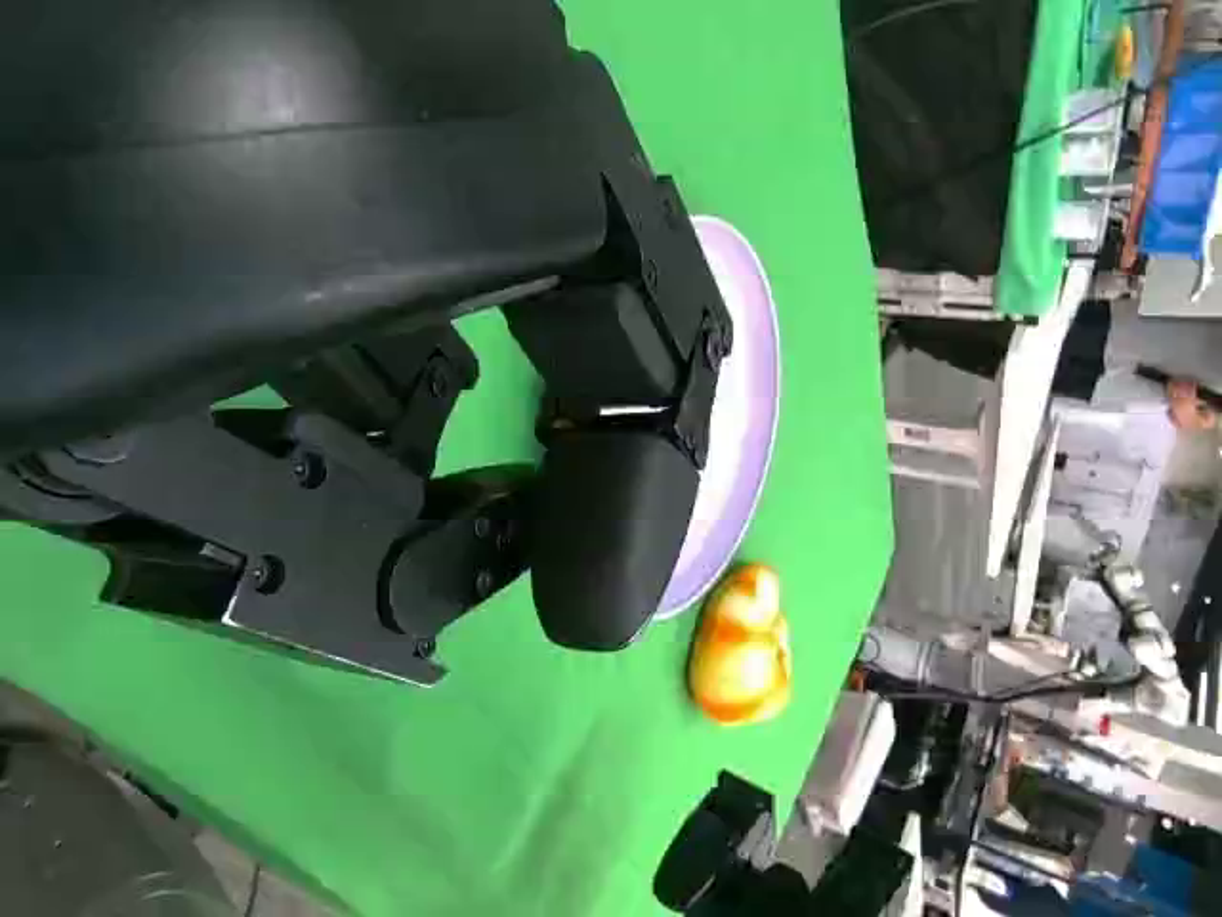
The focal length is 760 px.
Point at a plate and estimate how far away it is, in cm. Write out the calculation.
Pixel: (753, 411)
Edges: (710, 584), (742, 236)
Size in the image = √((742 - 710)² + (584 - 236)²) = 349 px
Physical size ≈ 19.0 cm
Distance from the camera = focal length · physical size / size in the image = 760 · 19.0 / 349 = 41.4 cm
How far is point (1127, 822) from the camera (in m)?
2.686
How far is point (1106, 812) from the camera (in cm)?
271.4
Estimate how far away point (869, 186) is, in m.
1.052
